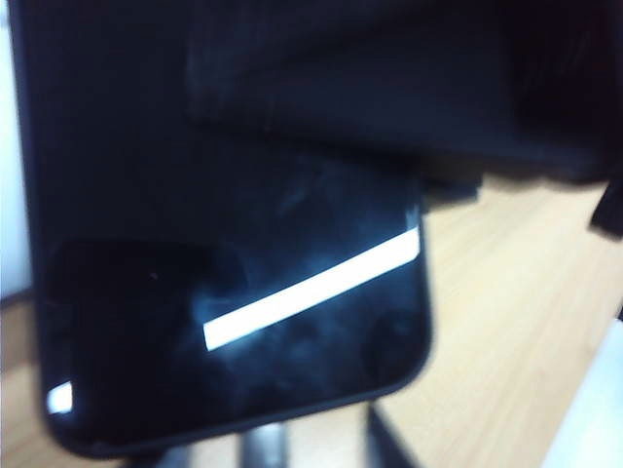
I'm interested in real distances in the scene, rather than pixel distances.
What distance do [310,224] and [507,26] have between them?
64mm

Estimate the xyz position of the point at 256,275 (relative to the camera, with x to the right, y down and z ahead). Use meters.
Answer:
(-0.013, 0.008, 0.088)

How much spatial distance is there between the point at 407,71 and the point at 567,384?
0.27 meters

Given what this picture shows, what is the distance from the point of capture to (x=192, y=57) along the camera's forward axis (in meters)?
0.09

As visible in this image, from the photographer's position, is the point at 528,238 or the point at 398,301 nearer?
the point at 398,301

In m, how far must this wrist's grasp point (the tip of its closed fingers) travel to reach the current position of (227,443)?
0.08

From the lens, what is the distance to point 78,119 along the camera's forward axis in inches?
3.25

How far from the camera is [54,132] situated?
0.08 m

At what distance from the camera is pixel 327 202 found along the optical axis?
98 millimetres

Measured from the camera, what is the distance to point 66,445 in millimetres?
77

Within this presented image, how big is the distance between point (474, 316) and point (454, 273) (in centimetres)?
2.8

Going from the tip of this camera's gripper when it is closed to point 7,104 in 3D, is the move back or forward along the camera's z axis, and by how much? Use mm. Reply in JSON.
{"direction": "forward", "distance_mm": 60}

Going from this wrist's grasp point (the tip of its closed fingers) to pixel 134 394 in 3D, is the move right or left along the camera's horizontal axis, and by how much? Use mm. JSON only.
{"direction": "left", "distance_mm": 25}

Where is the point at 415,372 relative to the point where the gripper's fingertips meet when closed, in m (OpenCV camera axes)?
(0.030, -0.008, 0.002)

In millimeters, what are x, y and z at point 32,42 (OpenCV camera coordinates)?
(-54, -36, 82)

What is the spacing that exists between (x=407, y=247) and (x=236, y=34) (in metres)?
0.06

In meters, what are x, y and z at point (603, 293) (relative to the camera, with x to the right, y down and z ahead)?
(0.235, 0.049, 0.369)

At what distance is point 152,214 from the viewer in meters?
0.08

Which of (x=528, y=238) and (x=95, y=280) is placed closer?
(x=95, y=280)

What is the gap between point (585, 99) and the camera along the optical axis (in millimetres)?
87

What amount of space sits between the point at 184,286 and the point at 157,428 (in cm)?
2.6

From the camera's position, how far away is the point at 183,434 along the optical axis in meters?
0.08

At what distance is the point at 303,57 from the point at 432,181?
50mm

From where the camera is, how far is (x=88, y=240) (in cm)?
8.1

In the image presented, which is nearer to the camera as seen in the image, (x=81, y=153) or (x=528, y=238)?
(x=81, y=153)
